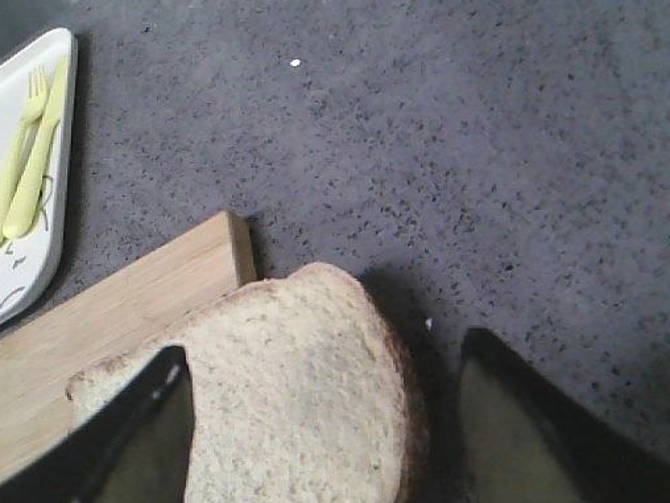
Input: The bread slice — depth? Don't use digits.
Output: two hundred two millimetres
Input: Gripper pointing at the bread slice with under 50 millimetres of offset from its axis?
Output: no
